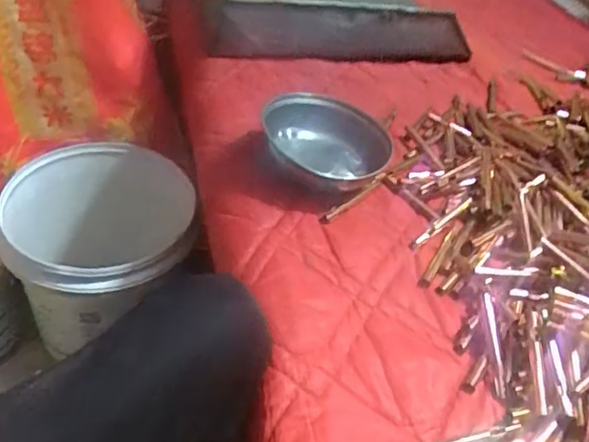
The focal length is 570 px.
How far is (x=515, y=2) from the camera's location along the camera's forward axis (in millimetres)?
960

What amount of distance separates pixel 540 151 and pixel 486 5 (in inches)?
15.07

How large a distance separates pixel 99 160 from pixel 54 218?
0.127 metres

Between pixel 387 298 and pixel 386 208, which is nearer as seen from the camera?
pixel 387 298

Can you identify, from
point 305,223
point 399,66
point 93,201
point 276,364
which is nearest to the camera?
point 276,364

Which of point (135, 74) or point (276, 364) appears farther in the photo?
point (135, 74)

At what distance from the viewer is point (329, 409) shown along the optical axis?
0.422 metres

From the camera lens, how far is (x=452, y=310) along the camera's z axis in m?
0.515

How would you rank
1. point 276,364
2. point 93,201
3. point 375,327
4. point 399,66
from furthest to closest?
point 93,201
point 399,66
point 375,327
point 276,364

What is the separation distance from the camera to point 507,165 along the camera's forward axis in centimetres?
65.3

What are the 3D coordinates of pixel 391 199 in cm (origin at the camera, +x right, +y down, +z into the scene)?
(10.4, -2.3, 60.4)

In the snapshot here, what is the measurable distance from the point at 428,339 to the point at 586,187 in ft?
0.966

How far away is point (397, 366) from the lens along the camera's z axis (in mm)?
453

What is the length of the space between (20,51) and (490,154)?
62.9 centimetres

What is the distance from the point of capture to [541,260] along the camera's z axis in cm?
53.1

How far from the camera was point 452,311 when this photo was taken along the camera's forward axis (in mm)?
514

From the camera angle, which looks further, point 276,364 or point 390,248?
point 390,248

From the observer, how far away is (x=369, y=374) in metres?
0.444

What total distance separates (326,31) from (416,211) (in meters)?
0.293

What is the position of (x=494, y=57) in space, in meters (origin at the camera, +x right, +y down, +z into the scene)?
(0.360, -0.294, 1.023)

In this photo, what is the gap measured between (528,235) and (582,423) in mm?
203

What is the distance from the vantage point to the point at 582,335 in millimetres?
463

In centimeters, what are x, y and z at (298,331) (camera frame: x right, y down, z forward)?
(0.3, 8.9, 45.7)
